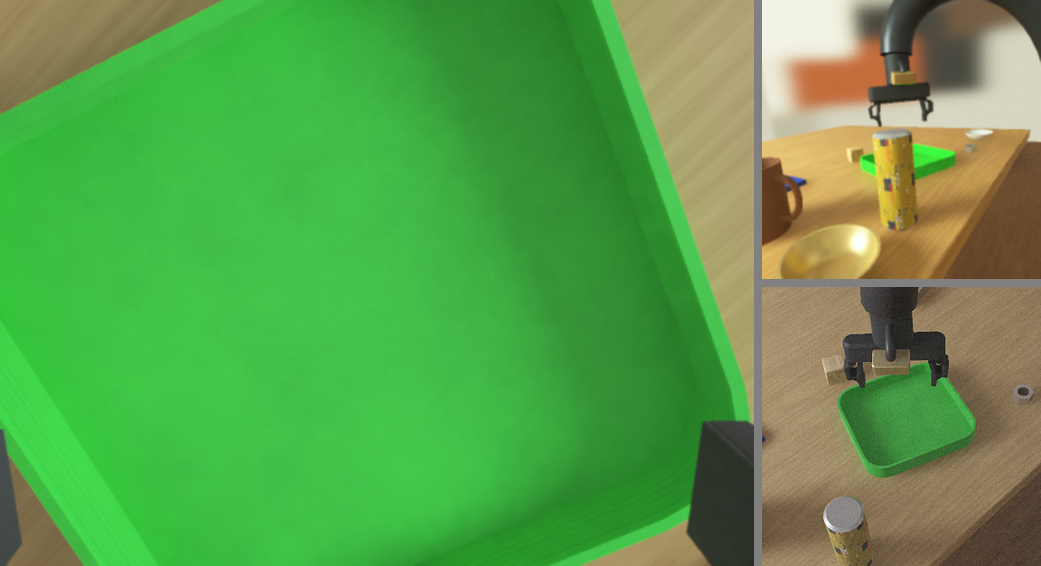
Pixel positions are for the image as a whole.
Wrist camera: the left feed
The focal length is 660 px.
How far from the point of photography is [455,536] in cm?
22.9

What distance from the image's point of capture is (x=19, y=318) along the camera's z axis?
0.207 metres

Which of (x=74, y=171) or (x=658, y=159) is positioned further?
(x=74, y=171)

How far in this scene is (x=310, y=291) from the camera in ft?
0.675

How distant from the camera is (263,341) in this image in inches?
8.26

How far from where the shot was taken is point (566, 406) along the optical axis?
217 mm

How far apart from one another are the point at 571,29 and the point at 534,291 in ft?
0.252

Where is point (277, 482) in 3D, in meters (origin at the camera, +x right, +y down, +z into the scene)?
(-0.033, 0.067, 0.222)

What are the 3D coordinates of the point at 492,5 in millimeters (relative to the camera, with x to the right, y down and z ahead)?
(32, -78, 186)

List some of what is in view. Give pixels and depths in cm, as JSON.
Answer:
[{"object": "tray", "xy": [356, 293], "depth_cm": 20.6}]

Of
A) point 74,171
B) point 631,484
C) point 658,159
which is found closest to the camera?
point 658,159

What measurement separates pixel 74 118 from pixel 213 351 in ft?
0.262

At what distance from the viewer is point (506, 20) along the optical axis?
0.187 m

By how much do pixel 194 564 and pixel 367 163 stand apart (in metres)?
0.150

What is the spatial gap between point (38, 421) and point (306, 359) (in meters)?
0.083

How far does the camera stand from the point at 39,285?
204 millimetres

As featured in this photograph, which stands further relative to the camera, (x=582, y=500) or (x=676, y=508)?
(x=582, y=500)

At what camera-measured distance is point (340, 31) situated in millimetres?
187
